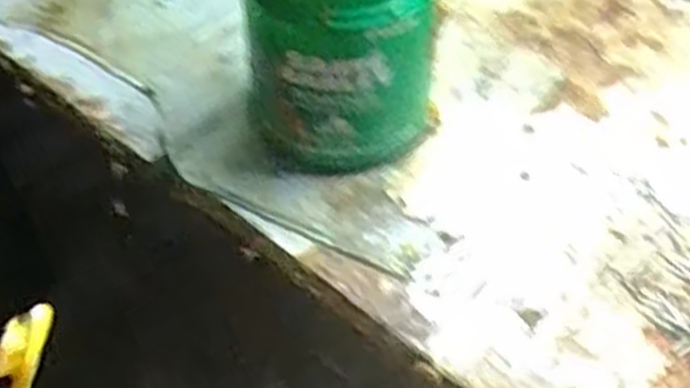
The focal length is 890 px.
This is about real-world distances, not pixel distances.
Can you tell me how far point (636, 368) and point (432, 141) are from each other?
158 millimetres

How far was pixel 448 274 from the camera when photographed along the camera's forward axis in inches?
17.20

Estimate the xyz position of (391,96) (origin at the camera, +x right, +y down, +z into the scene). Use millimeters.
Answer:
(23, -48, 433)

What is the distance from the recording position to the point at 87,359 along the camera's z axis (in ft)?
3.565

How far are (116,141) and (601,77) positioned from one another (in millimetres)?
281

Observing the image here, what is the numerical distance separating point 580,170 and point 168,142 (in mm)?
224

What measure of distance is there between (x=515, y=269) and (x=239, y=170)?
5.93 inches

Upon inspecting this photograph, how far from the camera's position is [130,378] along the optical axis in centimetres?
109.1

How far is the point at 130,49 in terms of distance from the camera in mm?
543

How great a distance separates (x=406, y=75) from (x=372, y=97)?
0.80 inches

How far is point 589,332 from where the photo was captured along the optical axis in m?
0.416

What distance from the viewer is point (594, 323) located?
16.53 inches

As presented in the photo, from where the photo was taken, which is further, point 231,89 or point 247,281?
point 247,281

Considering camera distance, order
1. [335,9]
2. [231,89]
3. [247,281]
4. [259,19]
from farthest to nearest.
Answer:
[247,281] → [231,89] → [259,19] → [335,9]

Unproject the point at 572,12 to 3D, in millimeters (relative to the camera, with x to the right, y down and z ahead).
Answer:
(145, -115, 558)

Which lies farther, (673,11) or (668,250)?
(673,11)

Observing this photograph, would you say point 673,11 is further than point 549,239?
Yes

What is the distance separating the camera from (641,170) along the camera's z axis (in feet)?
1.560

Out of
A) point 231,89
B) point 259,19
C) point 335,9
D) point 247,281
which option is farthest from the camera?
point 247,281

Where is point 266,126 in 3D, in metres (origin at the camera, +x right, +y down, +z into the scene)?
(-0.039, -0.034, 0.451)

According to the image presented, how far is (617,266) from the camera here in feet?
1.432

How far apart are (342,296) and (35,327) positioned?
0.138 metres

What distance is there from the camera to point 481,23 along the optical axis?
1.778ft
